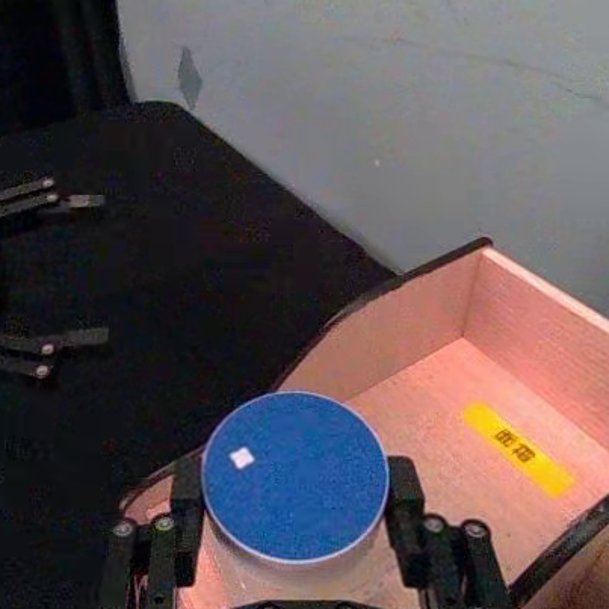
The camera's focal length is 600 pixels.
Planning a pinch grasp on the lid at <296, 475>: how wide is it? Measure in cm. Digits only. 4.7
